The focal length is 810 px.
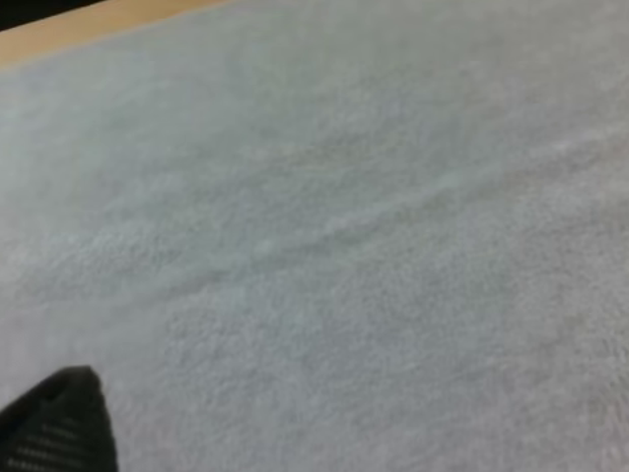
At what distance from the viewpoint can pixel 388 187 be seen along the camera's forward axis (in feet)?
1.665

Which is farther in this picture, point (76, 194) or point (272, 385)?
point (76, 194)

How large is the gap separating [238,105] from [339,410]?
24.0cm

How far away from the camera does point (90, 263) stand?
0.503 metres

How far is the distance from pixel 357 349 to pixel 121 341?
135 millimetres

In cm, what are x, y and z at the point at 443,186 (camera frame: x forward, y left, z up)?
(50.3, -8.1, 3.1)

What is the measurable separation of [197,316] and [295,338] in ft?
0.198

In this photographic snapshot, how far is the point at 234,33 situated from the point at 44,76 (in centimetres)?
14.2

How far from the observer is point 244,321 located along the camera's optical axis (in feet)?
1.522

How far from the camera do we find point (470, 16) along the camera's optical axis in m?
0.591

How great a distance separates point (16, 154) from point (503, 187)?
32.8 cm

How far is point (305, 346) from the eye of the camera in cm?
44.9

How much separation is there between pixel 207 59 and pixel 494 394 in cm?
32.7

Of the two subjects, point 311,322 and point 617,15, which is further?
point 617,15

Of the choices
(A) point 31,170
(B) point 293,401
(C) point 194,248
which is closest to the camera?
(B) point 293,401

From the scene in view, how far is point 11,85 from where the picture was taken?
60.5 centimetres

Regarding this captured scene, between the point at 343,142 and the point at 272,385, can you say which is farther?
the point at 343,142

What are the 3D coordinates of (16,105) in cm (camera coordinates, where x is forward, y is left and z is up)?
(59.3, 21.2, 9.4)

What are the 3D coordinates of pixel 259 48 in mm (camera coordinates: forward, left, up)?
(598, 41, 139)

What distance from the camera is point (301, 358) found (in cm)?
44.5

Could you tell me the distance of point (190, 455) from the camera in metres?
0.422

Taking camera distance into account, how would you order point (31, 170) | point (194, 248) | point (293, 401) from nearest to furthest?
point (293, 401) < point (194, 248) < point (31, 170)

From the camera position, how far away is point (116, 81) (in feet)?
1.950
